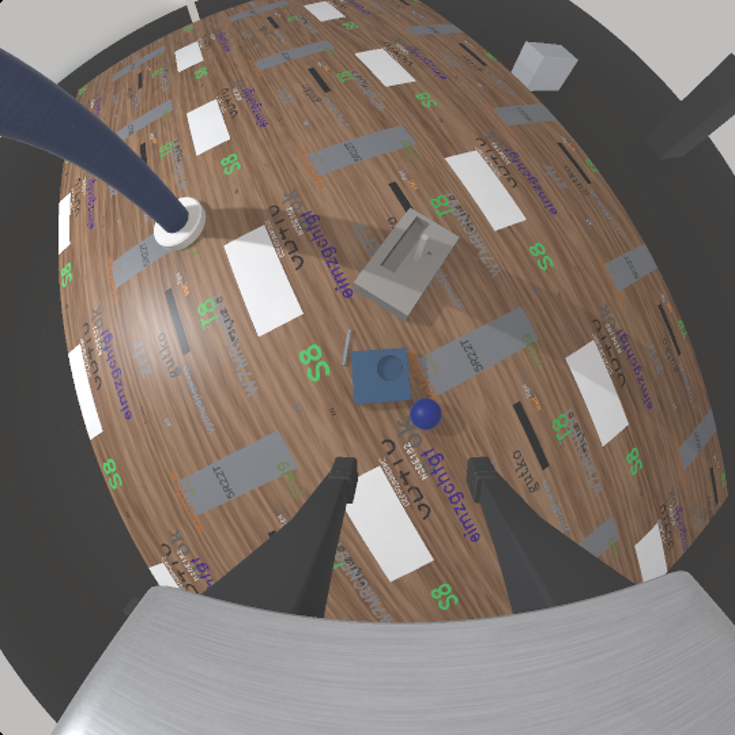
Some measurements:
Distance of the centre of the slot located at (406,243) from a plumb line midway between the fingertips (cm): 24
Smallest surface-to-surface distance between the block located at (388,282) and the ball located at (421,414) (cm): 10
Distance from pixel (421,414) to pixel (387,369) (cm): 7
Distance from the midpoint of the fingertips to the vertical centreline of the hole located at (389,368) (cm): 7
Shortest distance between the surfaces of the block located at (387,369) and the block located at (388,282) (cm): 4
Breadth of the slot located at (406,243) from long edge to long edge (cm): 2
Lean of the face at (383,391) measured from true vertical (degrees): 90
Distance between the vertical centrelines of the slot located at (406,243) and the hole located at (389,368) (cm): 17
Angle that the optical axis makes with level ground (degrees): 83
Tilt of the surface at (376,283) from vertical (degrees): 90
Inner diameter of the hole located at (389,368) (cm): 3
